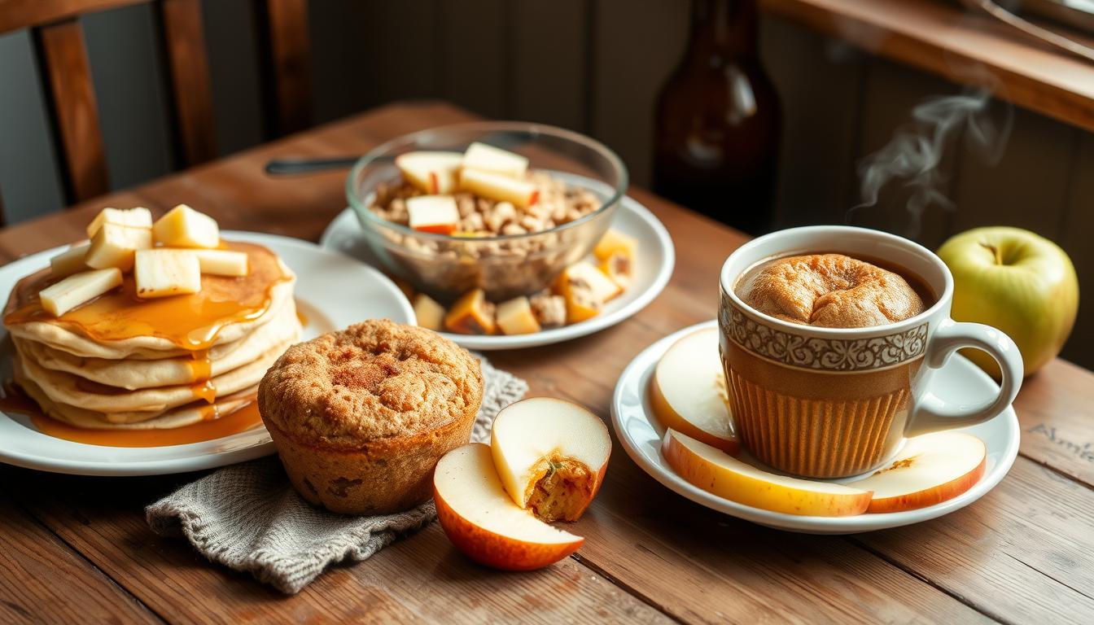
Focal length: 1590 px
- I'd like to know the width of the muffin seen at (x=369, y=414).
A) 0.05 metres
B) 0.09 metres
- B) 0.09 metres
- I'd like to know the width of the white ceramic cup.
A) 0.47 metres
B) 0.10 metres
C) 0.22 metres
- B) 0.10 metres
- Actual length of the pancake seen at (x=168, y=365), please.
A) 0.19 metres
B) 0.30 metres
C) 0.12 metres
- C) 0.12 metres
- ok so the white ceramic cup and the white plate seen at (x=950, y=386), which one is further away from the camera in this shot
A) the white ceramic cup
B) the white plate
- B) the white plate
- How long is the white plate seen at (x=950, y=386) physically?
A) 0.33 metres
B) 0.61 metres
C) 0.09 metres
D) 0.17 metres
- D) 0.17 metres
- How far does the camera sit from the gray linen napkin?
A) 0.08 metres
B) 0.66 metres
C) 0.16 metres
D) 0.33 metres
- B) 0.66 metres
